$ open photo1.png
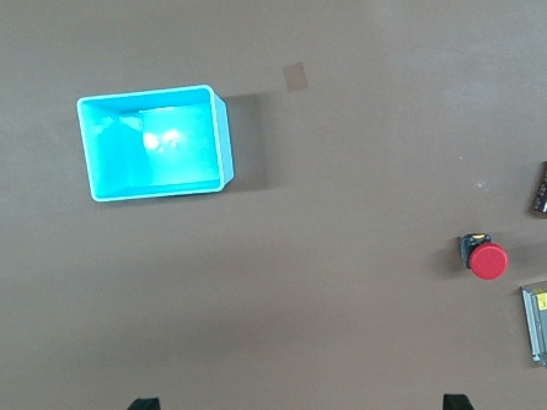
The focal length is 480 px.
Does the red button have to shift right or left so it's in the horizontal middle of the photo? left
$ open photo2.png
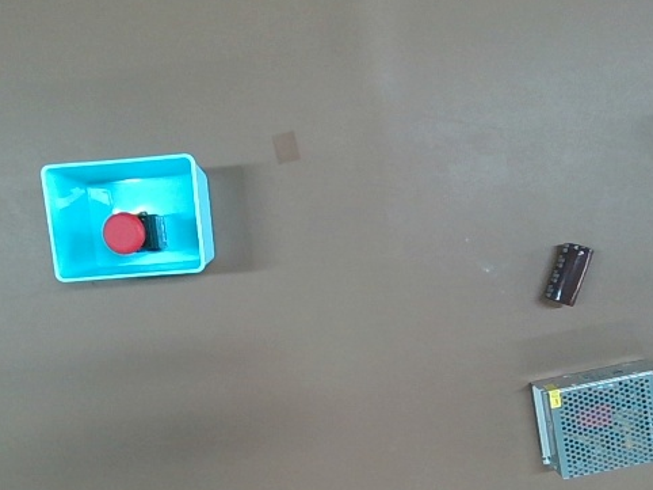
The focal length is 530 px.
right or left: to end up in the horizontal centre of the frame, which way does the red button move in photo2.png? right
